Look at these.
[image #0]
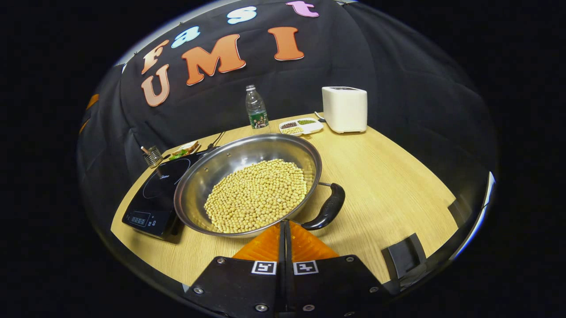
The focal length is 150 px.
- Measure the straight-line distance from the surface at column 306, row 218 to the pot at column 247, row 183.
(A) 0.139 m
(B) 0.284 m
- A
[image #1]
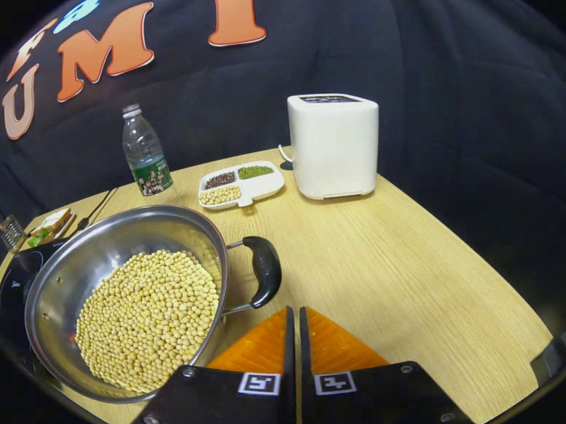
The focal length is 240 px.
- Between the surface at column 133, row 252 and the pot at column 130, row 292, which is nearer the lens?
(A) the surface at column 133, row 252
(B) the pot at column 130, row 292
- B
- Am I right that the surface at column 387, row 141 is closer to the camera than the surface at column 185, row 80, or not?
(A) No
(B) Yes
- A
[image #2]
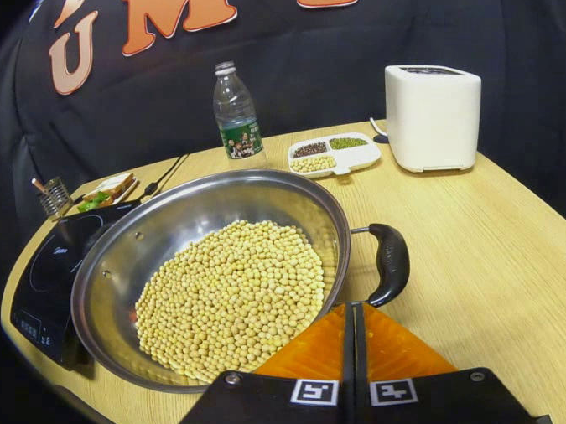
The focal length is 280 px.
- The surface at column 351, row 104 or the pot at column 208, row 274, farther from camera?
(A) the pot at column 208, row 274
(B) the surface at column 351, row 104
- B
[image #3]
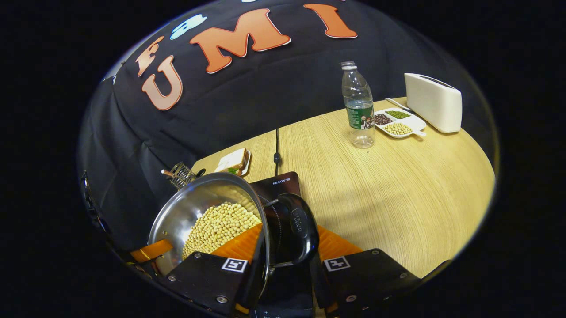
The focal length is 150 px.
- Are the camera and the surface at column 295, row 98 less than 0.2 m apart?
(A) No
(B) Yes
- A
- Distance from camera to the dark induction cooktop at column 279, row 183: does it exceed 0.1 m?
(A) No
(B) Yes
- B
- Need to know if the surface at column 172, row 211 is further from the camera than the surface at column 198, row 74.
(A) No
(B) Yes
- A
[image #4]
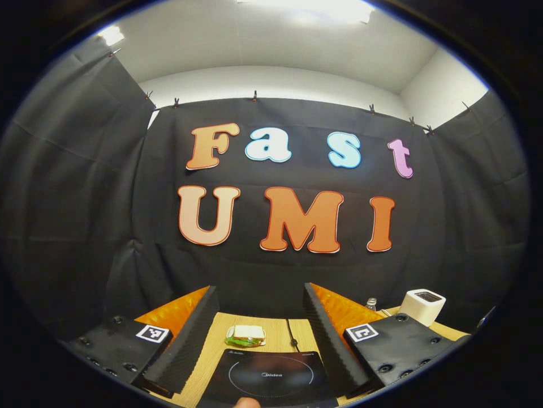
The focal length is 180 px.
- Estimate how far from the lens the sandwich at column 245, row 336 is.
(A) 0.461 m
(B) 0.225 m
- A
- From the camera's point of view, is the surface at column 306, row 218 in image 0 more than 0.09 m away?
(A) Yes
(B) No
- A
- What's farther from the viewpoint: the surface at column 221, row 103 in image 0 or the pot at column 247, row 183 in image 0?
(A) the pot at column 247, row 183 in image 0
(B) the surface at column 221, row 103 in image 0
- B
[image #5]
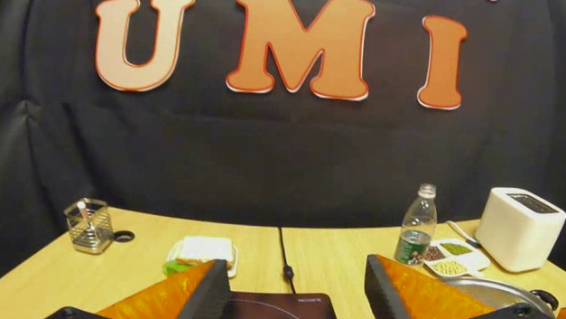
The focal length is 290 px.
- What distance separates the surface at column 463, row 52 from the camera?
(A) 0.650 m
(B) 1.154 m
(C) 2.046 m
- A
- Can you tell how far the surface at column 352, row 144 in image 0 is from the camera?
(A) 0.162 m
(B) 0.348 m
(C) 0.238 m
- B
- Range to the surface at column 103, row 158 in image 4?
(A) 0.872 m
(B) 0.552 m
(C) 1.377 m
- B
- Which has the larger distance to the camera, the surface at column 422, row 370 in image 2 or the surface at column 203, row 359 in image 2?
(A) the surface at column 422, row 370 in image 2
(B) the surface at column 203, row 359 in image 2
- B
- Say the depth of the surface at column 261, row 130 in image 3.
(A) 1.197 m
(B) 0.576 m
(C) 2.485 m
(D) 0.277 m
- B
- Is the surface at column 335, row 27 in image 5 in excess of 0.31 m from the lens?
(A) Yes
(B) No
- A
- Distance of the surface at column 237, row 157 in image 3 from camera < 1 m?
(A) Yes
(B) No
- A
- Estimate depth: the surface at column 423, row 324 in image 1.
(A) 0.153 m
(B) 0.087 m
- A
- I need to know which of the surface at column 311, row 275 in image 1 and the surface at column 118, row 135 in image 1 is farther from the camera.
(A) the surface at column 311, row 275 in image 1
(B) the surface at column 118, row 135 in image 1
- B
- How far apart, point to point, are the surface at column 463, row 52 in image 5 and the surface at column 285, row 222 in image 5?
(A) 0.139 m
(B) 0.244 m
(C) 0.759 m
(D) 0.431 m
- C
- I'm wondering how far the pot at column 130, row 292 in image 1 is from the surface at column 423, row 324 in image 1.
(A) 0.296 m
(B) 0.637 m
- A
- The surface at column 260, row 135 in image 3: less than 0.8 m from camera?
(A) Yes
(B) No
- A
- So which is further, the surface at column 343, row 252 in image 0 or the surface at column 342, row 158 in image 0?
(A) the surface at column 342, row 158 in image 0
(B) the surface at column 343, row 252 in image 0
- A
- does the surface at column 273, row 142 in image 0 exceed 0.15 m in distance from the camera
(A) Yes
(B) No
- A
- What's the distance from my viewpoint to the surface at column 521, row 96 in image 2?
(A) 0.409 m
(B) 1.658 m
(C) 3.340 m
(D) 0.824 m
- A
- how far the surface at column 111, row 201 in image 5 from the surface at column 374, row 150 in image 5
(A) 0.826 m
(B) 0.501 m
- A
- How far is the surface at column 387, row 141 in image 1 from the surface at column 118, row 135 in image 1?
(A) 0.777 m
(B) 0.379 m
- A
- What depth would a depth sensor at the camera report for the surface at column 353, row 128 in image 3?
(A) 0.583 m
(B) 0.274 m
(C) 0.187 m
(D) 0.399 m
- B
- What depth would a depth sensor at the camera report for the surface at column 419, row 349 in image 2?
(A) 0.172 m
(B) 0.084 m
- B
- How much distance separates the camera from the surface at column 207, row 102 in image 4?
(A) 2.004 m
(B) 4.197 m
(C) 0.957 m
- C
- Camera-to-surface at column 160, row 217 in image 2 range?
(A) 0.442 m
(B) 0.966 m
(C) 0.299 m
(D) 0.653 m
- C
